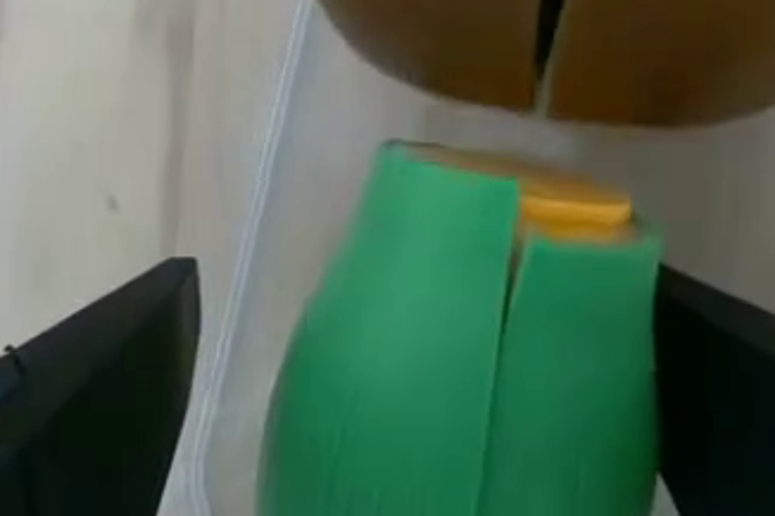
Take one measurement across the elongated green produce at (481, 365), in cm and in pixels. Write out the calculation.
Physical size ≈ 4.1 cm
Edge pixels: (285, 361), (651, 369)
Apparent size = √((651 − 285)² + (369 − 361)²) = 366 px
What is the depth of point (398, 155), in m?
0.087
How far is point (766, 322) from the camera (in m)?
0.081
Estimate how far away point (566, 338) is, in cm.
8.0
